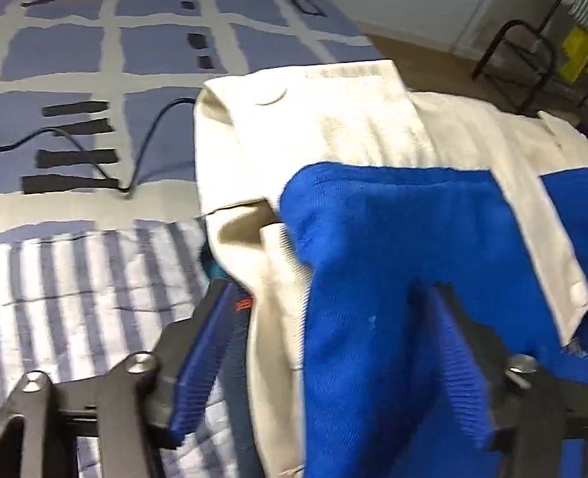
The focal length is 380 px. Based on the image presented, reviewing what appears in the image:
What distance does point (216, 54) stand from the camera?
414 mm

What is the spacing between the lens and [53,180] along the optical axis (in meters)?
0.244

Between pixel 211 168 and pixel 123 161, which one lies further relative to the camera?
pixel 123 161

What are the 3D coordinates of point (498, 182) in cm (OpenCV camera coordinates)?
(9.8, -2.5, 16.5)

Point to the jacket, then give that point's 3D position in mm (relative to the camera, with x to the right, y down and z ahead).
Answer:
(370,327), at (21, 25, 104)

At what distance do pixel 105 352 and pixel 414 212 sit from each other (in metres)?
0.172

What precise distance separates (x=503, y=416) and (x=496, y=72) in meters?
2.138

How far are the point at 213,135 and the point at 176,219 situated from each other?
0.117 m

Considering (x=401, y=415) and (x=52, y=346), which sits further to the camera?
(x=52, y=346)

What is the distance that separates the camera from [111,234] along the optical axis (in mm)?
226

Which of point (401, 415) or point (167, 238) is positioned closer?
point (401, 415)

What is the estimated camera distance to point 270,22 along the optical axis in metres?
0.517

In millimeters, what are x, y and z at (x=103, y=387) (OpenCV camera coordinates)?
(-40, 32, 70)

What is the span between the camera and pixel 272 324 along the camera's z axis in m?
0.133

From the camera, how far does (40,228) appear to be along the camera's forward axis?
21.8 cm

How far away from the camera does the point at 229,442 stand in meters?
0.181

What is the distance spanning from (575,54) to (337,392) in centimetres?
215.3

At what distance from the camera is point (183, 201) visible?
27.2cm
